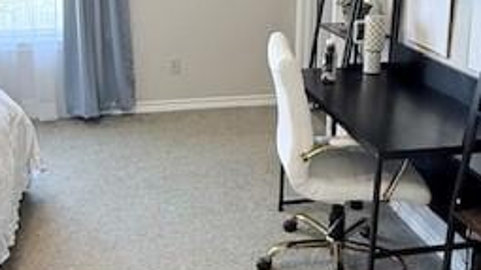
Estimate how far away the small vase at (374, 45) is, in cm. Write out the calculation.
Opposite edges: (375, 9), (370, 74)
Actual size ≈ 32.8 cm
Size in pixels = √((375 − 370)² + (74 − 9)²) = 65 px
Focal length ≈ 600 px
Distance from the camera = focal length × actual size / size in pixels = 600 × 32.8 / 65 = 302.8 cm
